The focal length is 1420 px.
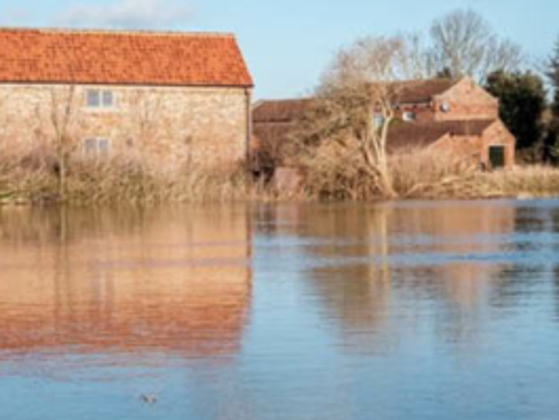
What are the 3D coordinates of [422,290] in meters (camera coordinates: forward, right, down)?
(20.10, 2.03, 1.14)

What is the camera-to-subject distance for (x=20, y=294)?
20.0 meters

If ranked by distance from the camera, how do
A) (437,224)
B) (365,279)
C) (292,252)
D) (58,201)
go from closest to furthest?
(365,279), (292,252), (437,224), (58,201)

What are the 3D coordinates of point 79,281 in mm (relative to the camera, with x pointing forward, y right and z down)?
(21744, -3035, 1088)

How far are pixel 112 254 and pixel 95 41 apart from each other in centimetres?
3285

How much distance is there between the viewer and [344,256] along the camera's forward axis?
87.0 ft

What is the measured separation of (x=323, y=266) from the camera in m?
24.4

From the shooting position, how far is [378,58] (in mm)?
55683

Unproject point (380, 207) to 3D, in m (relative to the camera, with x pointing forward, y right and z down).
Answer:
(47.30, 3.37, -0.07)

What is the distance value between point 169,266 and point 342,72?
3239cm

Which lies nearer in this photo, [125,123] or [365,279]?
[365,279]

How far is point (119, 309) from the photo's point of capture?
59.4 ft

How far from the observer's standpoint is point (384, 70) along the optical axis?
183 ft

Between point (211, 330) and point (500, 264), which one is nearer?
point (211, 330)

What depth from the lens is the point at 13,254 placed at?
1074 inches

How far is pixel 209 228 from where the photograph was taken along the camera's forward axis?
3592 centimetres

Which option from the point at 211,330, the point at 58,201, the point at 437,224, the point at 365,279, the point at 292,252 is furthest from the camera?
the point at 58,201

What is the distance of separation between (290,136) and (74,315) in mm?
39570

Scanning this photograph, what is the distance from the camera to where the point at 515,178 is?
58570mm

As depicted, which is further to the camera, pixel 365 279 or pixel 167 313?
pixel 365 279

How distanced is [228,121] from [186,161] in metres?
2.60

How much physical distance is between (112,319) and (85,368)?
3.57 meters

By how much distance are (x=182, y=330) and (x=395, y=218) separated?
24.8 meters
